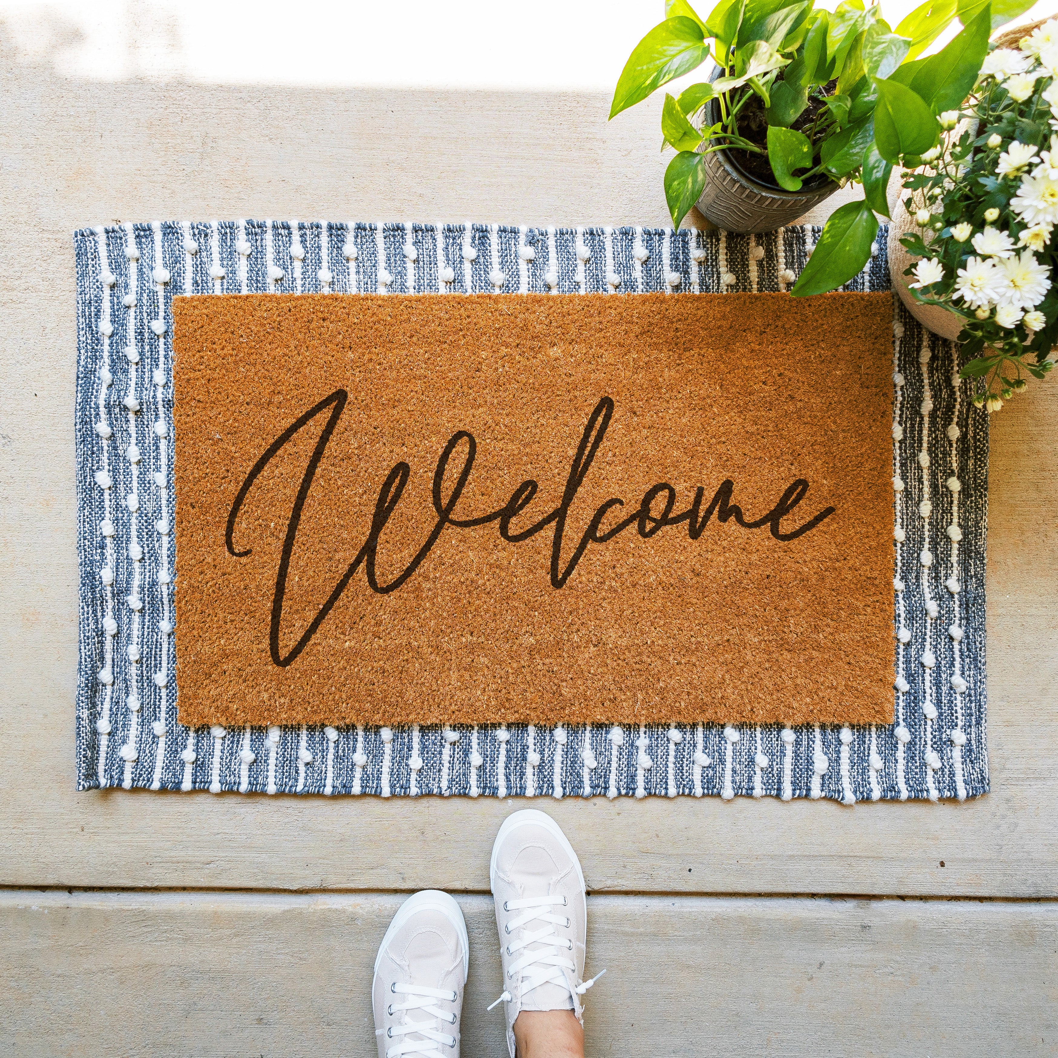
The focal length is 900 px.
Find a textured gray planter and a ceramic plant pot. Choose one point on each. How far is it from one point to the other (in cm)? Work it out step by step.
Textured gray planter: pixel (750, 195), depth ≈ 87.2 cm
Ceramic plant pot: pixel (900, 280), depth ≈ 92.9 cm
Difference in the image plane ≈ 18.1 cm
Depth difference = 92.9 - 87.2 = 5.7 cm
Total distance = √(difference in the image plane² + depth difference²) = √(18.1² + 5.7²) = 19.0 cm
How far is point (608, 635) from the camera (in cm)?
95.3
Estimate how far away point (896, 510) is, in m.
0.97
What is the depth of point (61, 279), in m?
0.98
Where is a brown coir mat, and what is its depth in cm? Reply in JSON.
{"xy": [533, 511], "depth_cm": 94.9}
